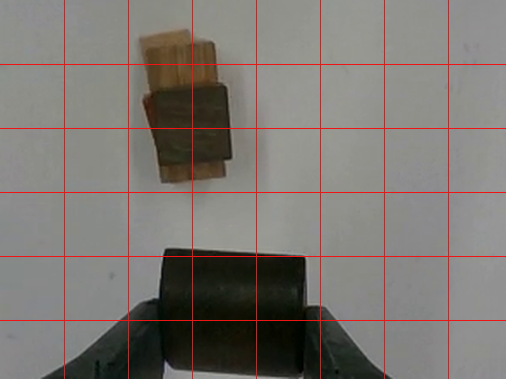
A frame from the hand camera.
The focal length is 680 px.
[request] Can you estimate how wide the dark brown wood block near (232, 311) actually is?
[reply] Around 3.0 cm
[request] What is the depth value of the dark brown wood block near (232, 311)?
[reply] Around 13.9 cm
